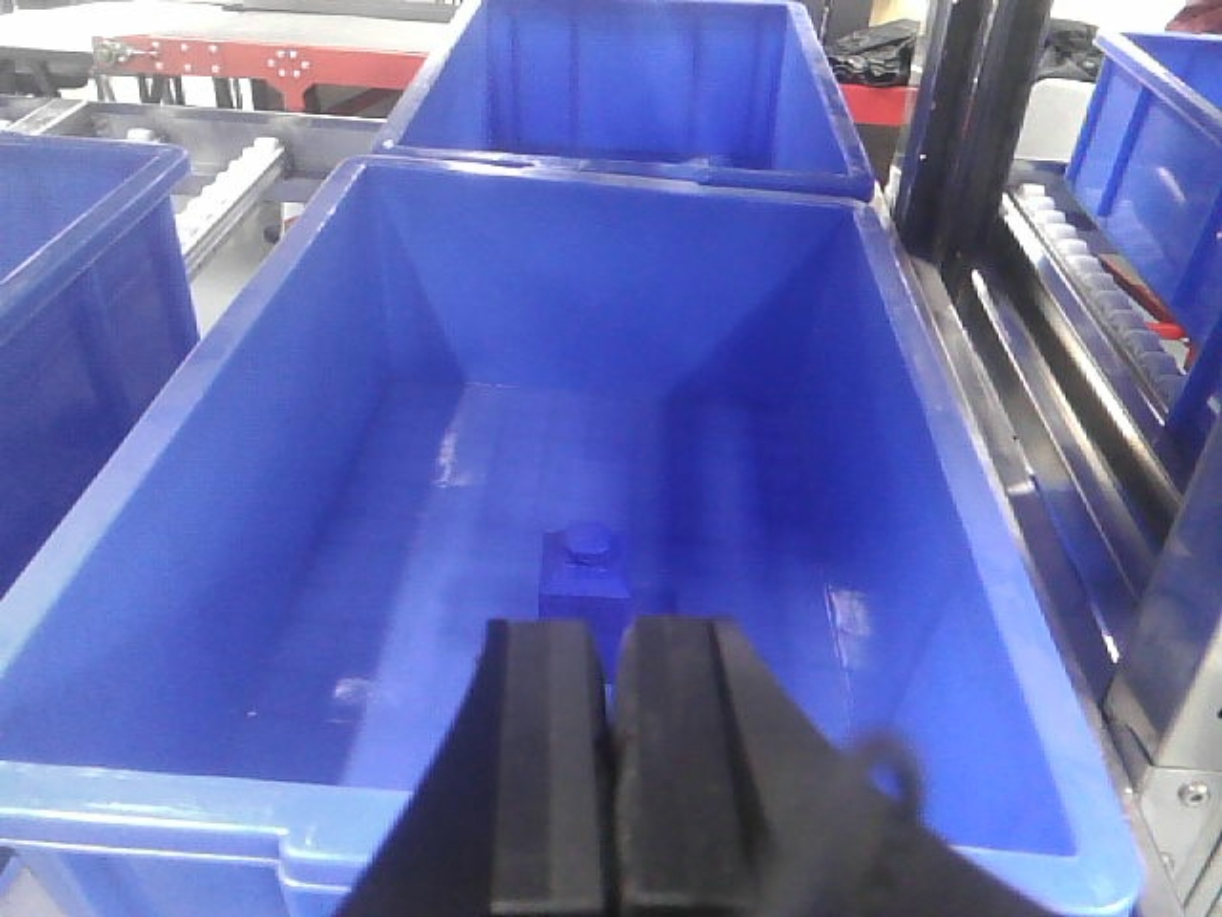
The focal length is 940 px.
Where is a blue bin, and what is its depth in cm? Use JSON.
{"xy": [711, 90], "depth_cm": 107.4}
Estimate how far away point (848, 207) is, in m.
0.626
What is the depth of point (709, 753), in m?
0.088
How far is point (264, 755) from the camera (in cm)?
45.7
